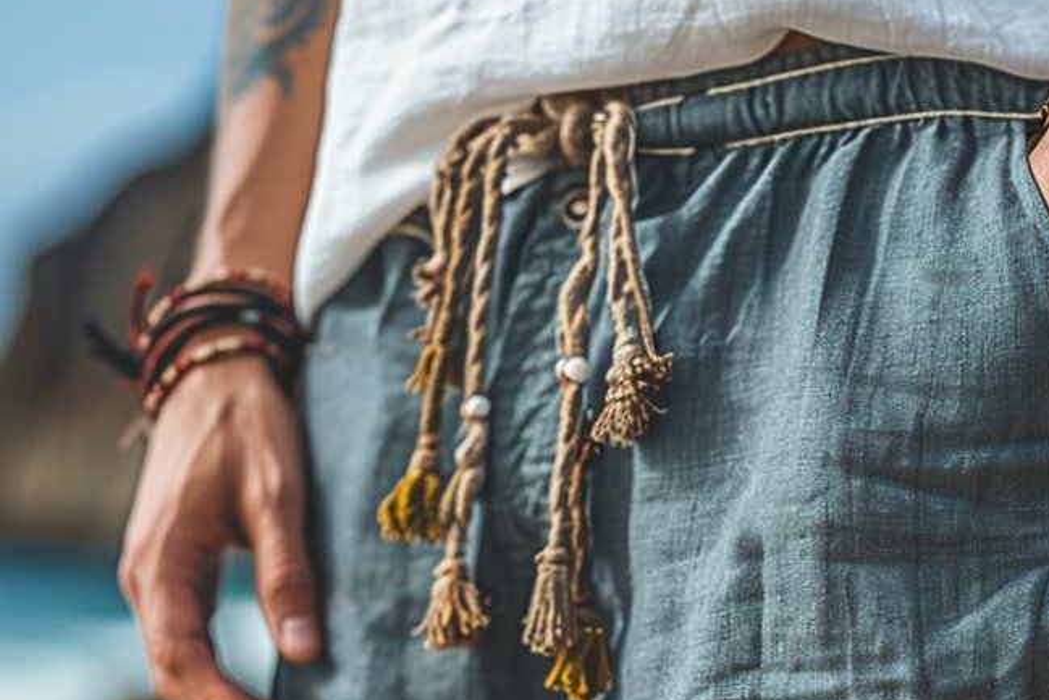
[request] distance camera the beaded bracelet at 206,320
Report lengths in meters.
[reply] Maybe 1.148 meters.
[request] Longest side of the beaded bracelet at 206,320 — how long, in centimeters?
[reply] About 7.9 centimeters, I think.
